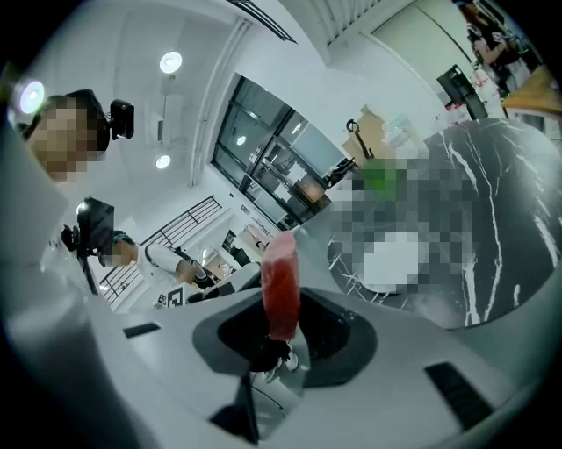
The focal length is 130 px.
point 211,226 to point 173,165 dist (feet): 9.6
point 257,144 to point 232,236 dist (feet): 14.0
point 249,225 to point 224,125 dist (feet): 12.3
